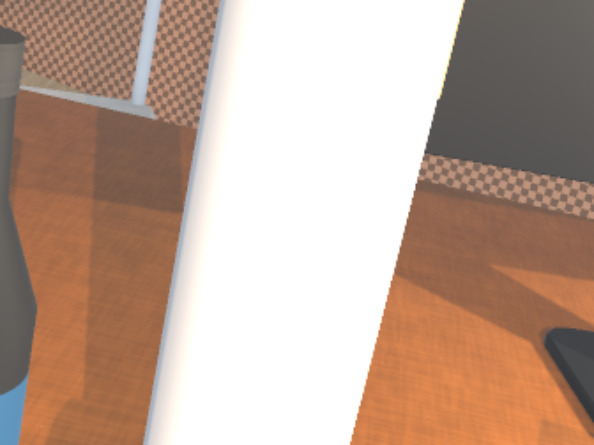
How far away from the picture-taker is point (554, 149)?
27.44 inches

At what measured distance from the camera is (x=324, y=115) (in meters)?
0.211

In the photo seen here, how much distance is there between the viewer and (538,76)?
0.680m

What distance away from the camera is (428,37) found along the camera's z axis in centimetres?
21.2

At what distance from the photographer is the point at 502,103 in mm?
684
